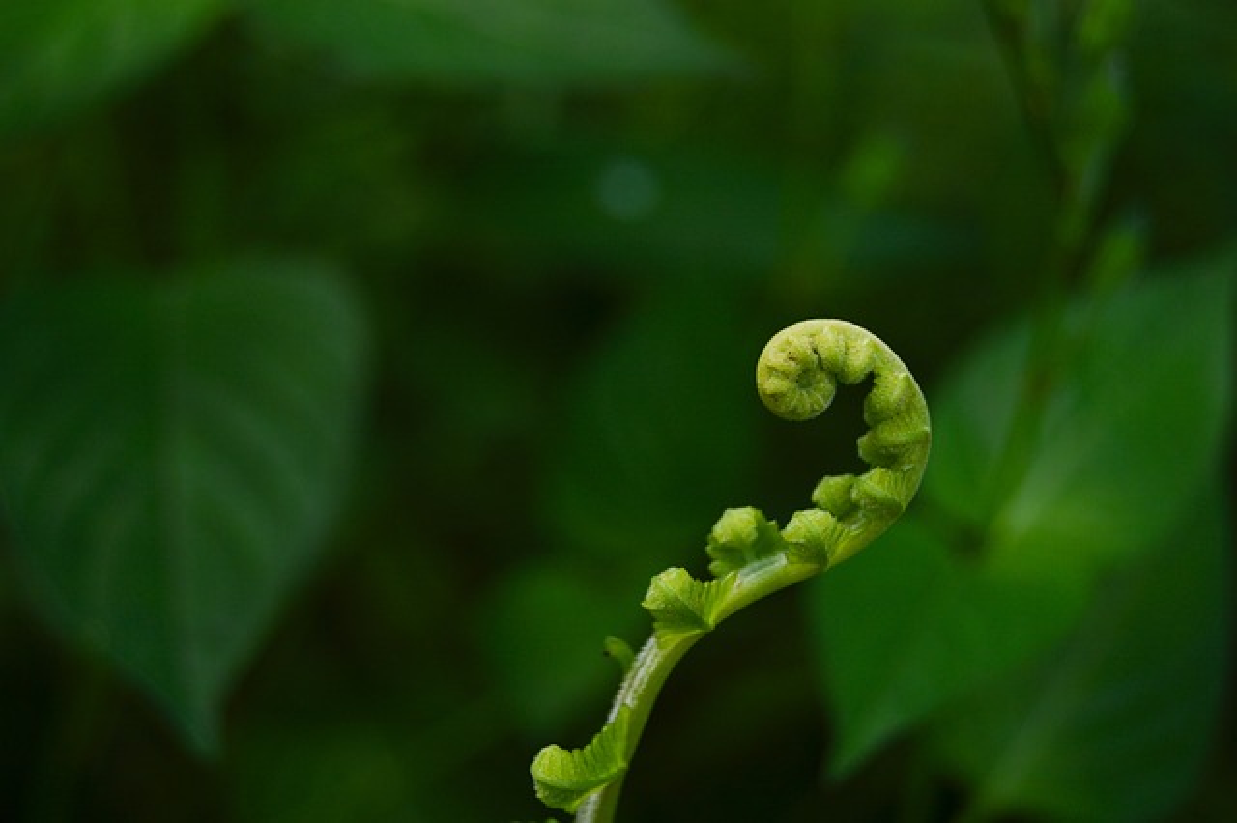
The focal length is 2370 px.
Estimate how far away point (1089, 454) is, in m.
0.306
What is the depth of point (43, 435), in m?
0.295
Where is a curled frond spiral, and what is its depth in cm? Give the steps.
Location: (884, 443)
Opposite edges: (830, 321), (866, 543)
Size in the image = √((866 − 830)² + (543 − 321)²) = 225 px
Actual size ≈ 1.8 cm
Depth = focal length × actual size ÷ size in the image = 2370 × 1.8 ÷ 225 = 19.0 cm
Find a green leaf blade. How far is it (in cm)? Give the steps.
Location: (1036, 524)
Opposite edges: (832, 764), (1226, 265)
Size in the image = √((1226 − 832)² + (764 − 265)²) = 636 px
Actual size ≈ 8.0 cm
Depth = focal length × actual size ÷ size in the image = 2370 × 8.0 ÷ 636 = 29.8 cm
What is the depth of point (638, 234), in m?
0.384
